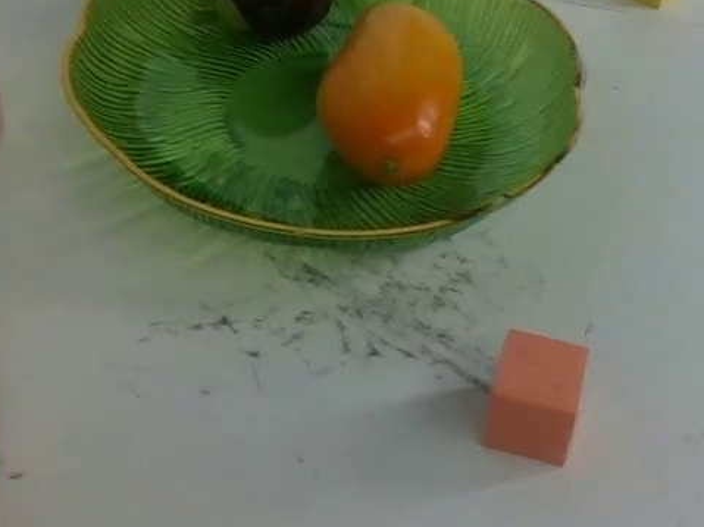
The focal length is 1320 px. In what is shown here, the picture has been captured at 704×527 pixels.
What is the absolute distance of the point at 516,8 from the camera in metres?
0.684

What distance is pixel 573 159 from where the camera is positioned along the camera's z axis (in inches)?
25.78

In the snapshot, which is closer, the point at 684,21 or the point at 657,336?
the point at 657,336

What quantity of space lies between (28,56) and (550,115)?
0.868 ft

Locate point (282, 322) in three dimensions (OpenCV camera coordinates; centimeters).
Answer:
(-2.9, 2.5, 57.3)

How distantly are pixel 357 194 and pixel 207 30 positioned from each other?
0.136 metres

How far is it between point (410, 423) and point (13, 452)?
15.1cm

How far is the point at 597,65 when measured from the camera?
0.711m

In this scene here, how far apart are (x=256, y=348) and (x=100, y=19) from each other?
0.644 feet

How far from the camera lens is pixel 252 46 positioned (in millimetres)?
683

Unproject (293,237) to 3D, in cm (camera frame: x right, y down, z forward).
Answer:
(-2.5, -1.2, 57.7)

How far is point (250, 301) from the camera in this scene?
57.9 cm

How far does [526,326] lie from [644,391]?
5.8 centimetres

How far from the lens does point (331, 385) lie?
0.553 metres

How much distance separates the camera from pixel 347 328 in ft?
1.878

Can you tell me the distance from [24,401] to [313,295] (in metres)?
0.125

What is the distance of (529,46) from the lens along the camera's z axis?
2.203 ft

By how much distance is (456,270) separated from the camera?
598 millimetres

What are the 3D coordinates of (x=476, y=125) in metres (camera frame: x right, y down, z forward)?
(0.061, -0.068, 0.647)
